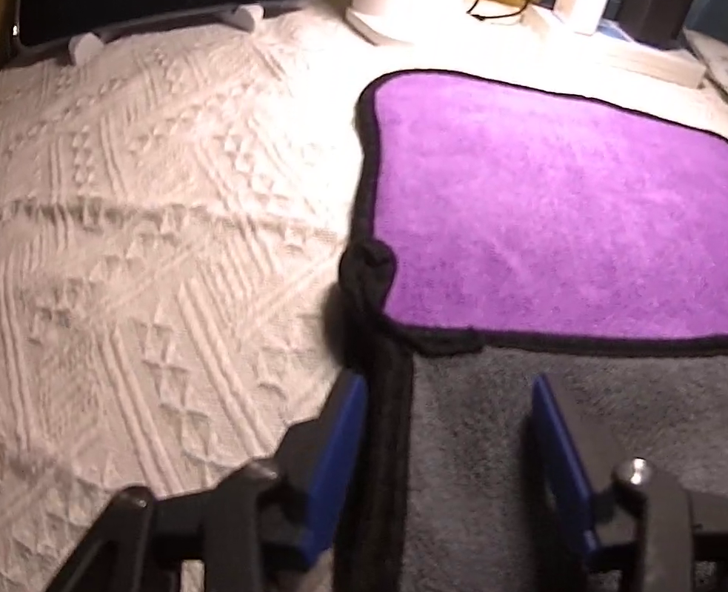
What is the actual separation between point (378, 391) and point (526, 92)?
0.743 feet

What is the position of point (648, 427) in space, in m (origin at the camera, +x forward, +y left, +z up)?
(0.120, -0.089, -0.044)

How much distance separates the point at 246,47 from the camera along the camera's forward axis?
0.868 ft

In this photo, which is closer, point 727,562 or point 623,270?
point 727,562

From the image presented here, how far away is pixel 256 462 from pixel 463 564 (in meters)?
0.051

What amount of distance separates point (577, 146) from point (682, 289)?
104mm

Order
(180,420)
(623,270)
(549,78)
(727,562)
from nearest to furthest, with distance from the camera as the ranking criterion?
(727,562)
(180,420)
(623,270)
(549,78)

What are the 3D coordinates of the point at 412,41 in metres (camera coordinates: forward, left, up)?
(0.278, -0.028, 0.175)

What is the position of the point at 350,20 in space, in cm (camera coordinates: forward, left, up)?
(30.4, 1.8, 21.0)

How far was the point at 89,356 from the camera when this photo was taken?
0.133 meters

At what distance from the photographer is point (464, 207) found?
0.183 m

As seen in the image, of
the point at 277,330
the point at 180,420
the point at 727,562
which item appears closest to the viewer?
the point at 727,562

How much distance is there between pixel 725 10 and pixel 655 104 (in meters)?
2.127

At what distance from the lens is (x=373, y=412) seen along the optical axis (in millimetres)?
119

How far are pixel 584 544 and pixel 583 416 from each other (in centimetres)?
3.5

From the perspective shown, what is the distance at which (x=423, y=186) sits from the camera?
0.617 ft

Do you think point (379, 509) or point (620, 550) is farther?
point (379, 509)

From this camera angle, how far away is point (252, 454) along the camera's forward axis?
0.122m

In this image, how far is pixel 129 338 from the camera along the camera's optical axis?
13.9cm

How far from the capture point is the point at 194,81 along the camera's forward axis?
0.775 ft

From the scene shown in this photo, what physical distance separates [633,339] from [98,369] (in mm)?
187

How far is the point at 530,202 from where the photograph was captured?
0.189 metres

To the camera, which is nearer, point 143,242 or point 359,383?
point 359,383
